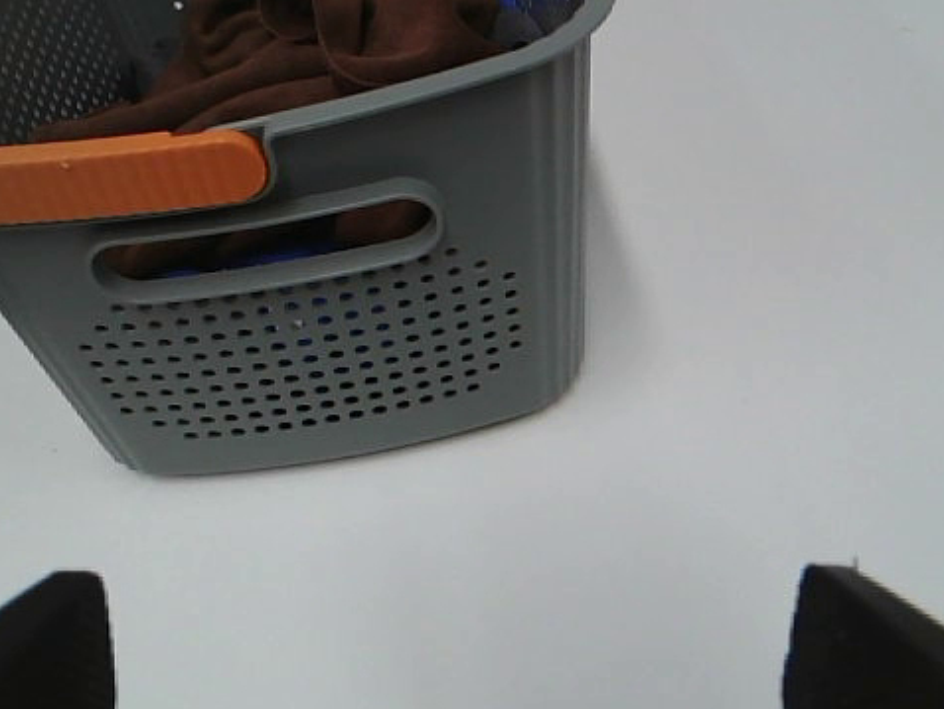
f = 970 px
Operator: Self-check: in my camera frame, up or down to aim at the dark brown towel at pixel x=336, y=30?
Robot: In the picture, up.
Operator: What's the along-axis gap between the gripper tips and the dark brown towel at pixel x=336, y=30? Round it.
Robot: Around 36 centimeters to go.
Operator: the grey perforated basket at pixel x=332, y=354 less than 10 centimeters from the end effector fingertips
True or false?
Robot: False.
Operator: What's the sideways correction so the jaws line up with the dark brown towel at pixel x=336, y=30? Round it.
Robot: Best guess: 4 centimeters left.
